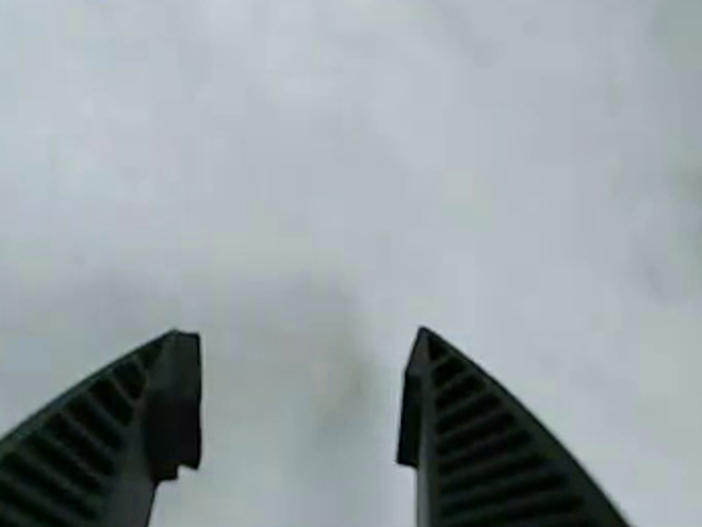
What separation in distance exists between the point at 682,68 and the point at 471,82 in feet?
0.096

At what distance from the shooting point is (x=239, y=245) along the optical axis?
14.2 centimetres

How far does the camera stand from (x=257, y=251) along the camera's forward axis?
14.2 centimetres

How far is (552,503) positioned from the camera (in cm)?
9.5

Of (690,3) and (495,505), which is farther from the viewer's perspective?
(690,3)

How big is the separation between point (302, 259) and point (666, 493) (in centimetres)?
6.3

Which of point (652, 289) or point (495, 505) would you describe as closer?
point (495, 505)

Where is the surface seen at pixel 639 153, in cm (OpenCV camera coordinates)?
(4.1, -1.6, 13.8)

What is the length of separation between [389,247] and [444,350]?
0.023 metres

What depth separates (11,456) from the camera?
99mm

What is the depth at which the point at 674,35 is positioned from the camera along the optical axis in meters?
0.136

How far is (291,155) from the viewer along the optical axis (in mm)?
140

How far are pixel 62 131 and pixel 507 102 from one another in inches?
2.71

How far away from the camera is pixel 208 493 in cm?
14.4

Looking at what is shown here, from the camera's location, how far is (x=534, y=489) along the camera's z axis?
0.097 meters

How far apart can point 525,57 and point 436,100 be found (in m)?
0.014

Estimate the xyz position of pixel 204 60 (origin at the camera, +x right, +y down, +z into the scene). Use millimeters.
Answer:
(-23, -32, 140)

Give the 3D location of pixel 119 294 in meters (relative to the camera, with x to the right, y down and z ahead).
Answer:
(-0.037, 0.005, 0.143)

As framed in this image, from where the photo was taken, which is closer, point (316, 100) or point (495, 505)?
point (495, 505)

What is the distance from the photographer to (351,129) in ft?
0.458

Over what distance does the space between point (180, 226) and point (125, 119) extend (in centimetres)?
1.9
